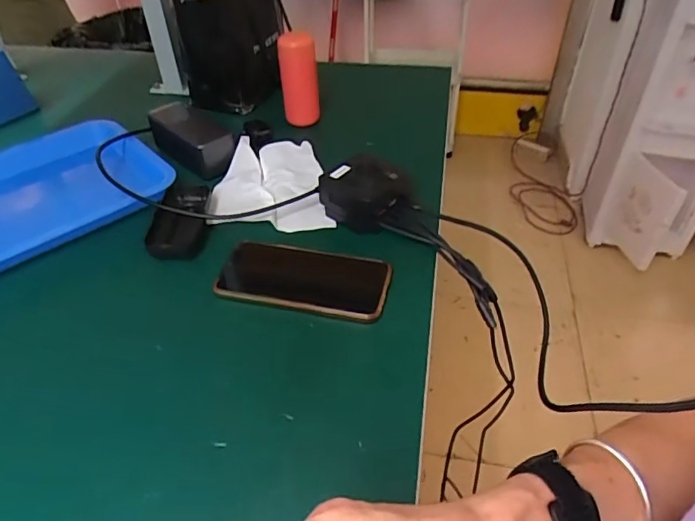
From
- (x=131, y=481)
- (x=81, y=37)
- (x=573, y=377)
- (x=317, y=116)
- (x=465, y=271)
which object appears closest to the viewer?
(x=131, y=481)

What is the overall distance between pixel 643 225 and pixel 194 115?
134.6cm

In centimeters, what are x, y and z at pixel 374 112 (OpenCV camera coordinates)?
(6.0, -32.6, 113.3)

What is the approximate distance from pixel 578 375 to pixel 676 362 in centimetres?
27.8

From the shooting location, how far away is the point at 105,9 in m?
2.23

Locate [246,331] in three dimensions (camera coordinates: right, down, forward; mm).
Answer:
(-93, 66, 478)

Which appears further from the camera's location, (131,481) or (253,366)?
(253,366)

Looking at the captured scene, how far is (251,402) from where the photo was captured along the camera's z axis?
1.368ft

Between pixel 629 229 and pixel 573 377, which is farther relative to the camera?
pixel 629 229

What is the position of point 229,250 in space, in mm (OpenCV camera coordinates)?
(-126, -11, 550)

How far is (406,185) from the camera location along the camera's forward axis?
22.75 inches

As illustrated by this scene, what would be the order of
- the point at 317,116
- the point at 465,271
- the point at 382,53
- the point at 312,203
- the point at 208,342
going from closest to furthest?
the point at 208,342, the point at 465,271, the point at 312,203, the point at 317,116, the point at 382,53

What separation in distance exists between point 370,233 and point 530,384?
1.05 metres

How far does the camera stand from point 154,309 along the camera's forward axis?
1.602ft

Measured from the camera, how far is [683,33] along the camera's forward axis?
51.83 inches

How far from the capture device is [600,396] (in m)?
1.38

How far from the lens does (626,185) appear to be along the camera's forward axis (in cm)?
162.5

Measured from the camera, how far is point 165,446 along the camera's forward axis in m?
0.39

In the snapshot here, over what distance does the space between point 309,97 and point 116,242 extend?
42.8cm

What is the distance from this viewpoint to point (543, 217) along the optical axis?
2.00 metres

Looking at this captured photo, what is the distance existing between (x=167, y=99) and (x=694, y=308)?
155.2 cm

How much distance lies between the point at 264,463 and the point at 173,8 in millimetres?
610

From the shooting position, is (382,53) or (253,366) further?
(382,53)
